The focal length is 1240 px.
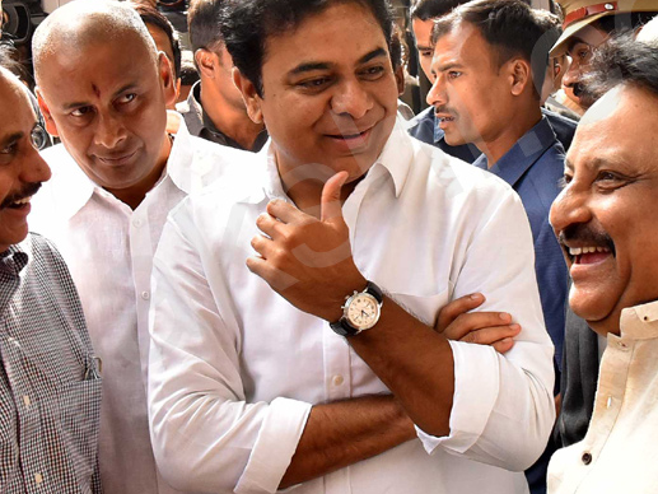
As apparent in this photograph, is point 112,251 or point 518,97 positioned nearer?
point 112,251

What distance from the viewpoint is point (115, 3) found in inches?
103

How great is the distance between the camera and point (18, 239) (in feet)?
6.97

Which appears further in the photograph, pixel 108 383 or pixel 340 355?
pixel 108 383

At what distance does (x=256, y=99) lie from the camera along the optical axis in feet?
7.36

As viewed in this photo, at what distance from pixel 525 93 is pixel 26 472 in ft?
6.04

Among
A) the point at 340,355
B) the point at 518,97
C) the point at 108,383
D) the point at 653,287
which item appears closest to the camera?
the point at 653,287

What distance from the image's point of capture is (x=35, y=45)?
2.67 metres

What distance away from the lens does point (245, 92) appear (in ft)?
7.47

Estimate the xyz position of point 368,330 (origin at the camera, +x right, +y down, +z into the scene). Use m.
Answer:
(0.06, 0.12, 1.85)

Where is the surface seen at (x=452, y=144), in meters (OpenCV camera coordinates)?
(0.37, -0.31, 3.67)

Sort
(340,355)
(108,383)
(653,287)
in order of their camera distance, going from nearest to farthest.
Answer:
1. (653,287)
2. (340,355)
3. (108,383)

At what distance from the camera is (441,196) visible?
7.02 ft

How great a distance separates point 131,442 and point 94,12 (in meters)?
0.87

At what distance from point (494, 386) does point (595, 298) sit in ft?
1.00

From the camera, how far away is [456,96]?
339cm

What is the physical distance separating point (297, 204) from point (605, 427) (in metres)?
0.80

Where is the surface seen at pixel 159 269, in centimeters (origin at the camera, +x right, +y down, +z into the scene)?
(-29, 4, 219)

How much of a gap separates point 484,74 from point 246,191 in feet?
4.45

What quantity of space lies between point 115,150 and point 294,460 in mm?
865

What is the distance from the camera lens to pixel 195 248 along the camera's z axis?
217 cm

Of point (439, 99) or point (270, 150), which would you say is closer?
point (270, 150)

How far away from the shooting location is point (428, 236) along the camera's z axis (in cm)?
210
